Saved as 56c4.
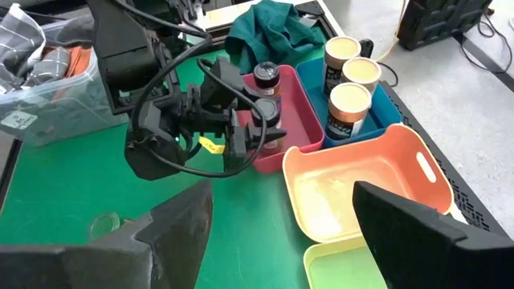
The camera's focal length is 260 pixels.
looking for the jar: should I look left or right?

Right

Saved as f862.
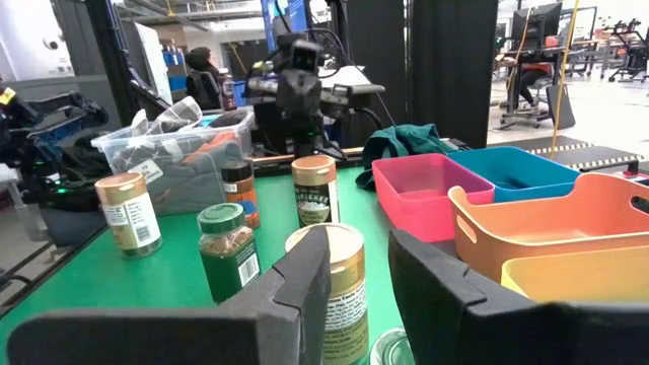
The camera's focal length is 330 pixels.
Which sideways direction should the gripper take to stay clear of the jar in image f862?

Right

